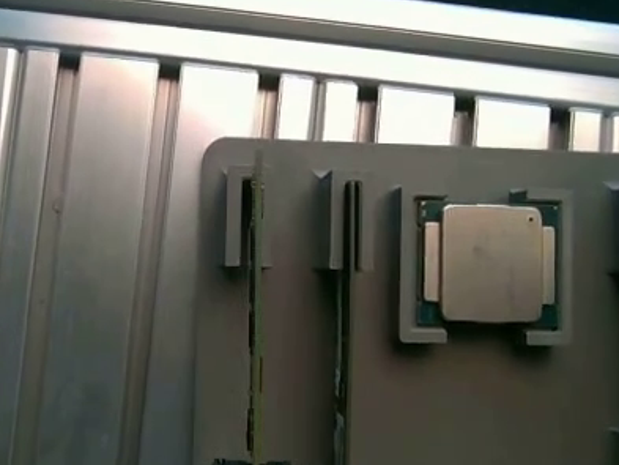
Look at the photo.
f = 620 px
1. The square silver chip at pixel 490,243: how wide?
About 38 mm, judging by the image.
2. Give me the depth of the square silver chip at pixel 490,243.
Estimated at 223 mm.
